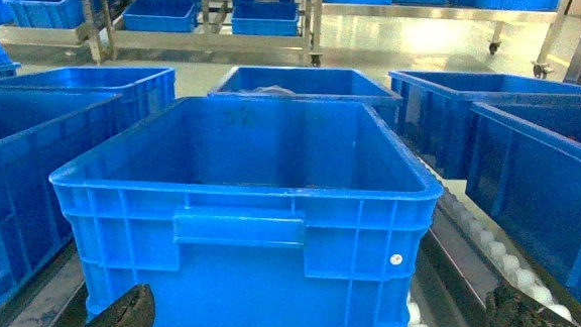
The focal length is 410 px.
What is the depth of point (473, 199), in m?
0.725
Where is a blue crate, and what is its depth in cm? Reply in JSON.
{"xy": [263, 212], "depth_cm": 31.3}
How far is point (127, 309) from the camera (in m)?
0.086
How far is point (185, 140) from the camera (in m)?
0.678
